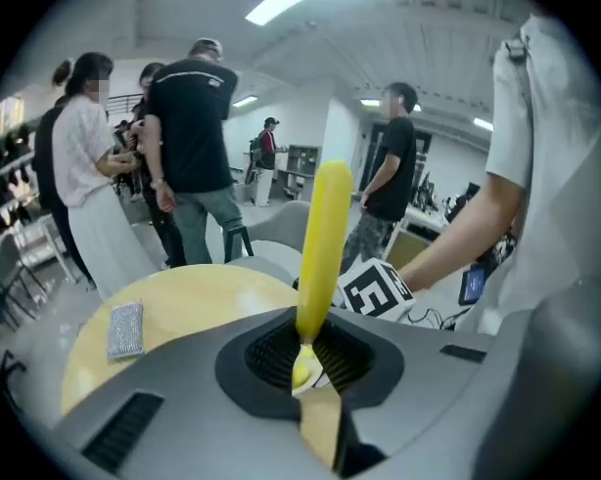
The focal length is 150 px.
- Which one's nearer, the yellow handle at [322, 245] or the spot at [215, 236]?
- The yellow handle at [322, 245].
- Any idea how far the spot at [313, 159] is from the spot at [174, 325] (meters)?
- Around 3.290 meters.
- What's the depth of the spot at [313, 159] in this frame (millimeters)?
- Around 2874 millimeters.
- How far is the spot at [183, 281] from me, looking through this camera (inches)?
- Around 12.1 inches.
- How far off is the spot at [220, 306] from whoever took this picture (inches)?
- Around 11.2 inches.
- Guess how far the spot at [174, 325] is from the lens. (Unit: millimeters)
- Around 216 millimeters.
